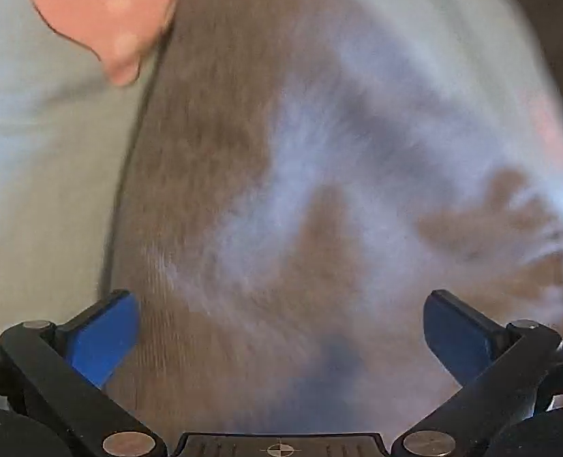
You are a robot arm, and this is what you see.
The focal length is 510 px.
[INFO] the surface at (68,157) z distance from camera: 7.5 in.
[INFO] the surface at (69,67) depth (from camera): 7.8 in.
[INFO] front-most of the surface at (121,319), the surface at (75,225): The surface at (121,319).
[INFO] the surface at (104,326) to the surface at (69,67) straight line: 5.2 in.
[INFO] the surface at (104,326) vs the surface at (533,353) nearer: The surface at (533,353).
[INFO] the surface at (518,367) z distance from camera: 3.2 in.
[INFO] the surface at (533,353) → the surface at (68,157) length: 7.0 in.
